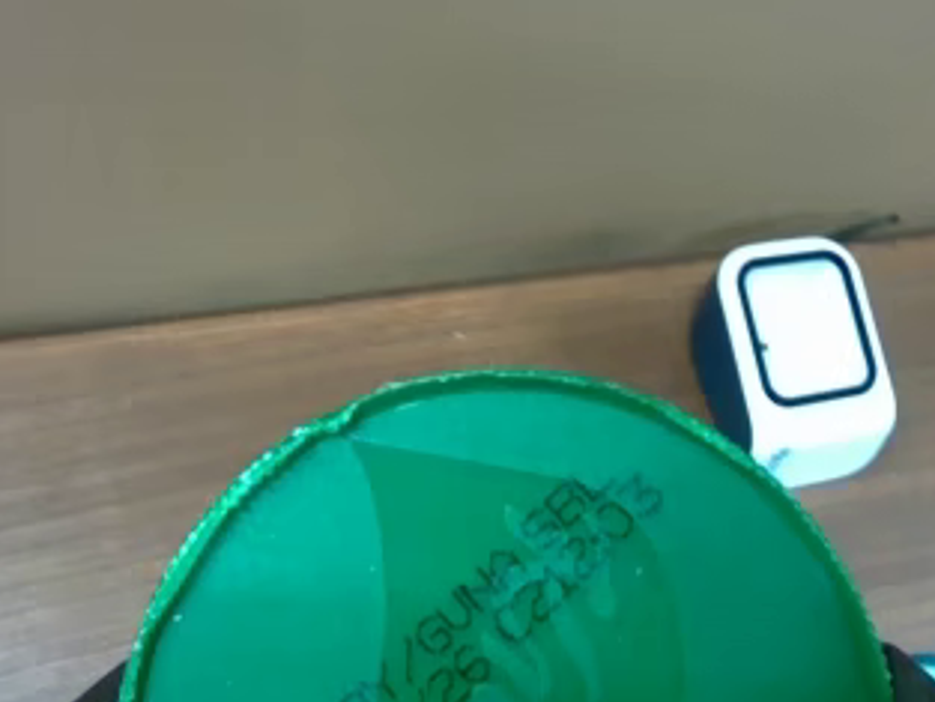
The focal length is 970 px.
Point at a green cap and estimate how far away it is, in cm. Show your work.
Location: (509, 667)
Edge pixels: (141, 633), (870, 633)
Span in the image = 870 − 141 = 729 px
Real span ≈ 6.2 cm
Distance from the camera = focal length × real span / span in the image = 970 × 6.2 / 729 = 8.2 cm
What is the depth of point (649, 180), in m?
0.590
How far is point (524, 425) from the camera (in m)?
0.084
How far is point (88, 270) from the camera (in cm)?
53.1
